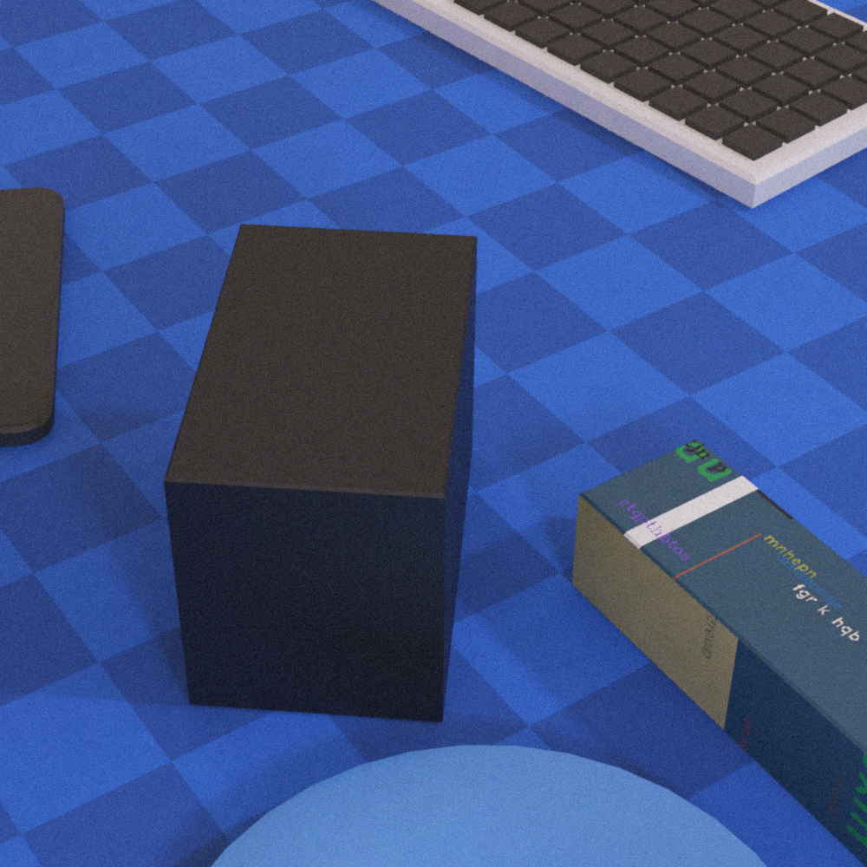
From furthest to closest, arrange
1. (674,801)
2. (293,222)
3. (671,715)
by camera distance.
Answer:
1. (293,222)
2. (671,715)
3. (674,801)

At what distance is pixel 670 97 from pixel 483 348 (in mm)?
159

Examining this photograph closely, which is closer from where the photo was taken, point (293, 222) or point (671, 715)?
point (671, 715)

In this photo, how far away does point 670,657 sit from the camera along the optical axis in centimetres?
50.4

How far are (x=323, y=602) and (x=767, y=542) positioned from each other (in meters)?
0.121

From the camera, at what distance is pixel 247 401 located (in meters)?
0.472

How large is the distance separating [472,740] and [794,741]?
8.5 cm

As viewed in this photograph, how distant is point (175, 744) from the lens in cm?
49.1

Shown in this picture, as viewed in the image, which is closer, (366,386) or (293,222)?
(366,386)

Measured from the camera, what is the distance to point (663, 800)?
45.8 cm

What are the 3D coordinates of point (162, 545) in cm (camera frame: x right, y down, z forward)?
(-8.0, 3.3, 55.0)

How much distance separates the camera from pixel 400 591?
46.7cm

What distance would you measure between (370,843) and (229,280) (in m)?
0.159

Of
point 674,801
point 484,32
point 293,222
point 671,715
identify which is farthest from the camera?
point 484,32

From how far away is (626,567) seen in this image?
0.507m

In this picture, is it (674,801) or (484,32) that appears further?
(484,32)

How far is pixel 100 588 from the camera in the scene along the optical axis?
0.536 metres

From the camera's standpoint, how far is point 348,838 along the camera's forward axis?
45.3 centimetres

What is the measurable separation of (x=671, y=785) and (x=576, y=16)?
0.393 metres

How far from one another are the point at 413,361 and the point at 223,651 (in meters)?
0.091

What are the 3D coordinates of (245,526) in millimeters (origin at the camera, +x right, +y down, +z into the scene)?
(-46, 23, 457)

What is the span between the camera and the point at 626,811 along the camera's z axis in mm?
458

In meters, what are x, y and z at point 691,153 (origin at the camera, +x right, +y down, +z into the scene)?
(0.097, -0.106, 0.701)
